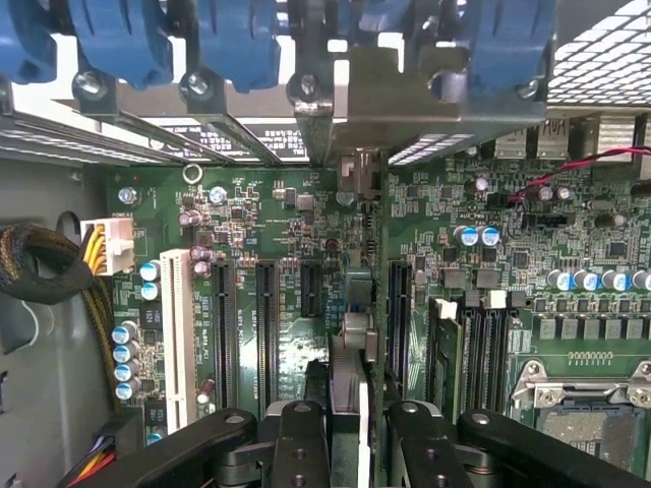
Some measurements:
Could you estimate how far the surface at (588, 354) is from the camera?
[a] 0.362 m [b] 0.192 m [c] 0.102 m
b

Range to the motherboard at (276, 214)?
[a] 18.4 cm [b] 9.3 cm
a

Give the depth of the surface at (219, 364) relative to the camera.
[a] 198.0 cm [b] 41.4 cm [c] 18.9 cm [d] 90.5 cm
c

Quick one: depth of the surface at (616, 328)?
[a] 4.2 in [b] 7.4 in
b

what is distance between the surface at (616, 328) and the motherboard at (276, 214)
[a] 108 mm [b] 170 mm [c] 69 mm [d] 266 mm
b

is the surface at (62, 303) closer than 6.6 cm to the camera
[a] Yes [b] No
b

